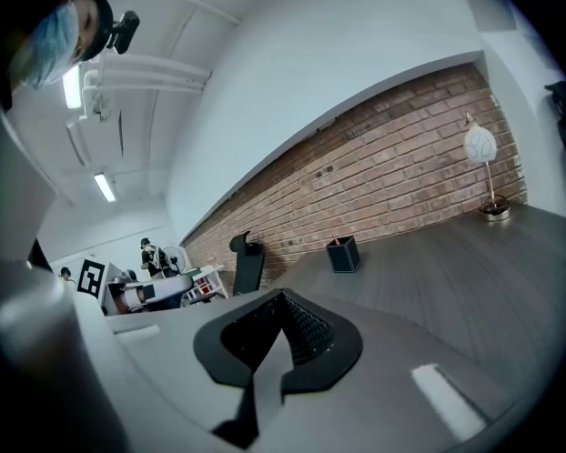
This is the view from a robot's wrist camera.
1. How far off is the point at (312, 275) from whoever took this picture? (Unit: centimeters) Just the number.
58.2
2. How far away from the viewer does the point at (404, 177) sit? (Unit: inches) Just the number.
19.3
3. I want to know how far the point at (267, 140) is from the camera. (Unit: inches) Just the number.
29.3
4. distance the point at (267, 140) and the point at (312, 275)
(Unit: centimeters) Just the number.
78.9
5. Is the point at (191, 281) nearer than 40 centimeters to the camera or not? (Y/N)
Y
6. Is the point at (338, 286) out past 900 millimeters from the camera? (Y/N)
N
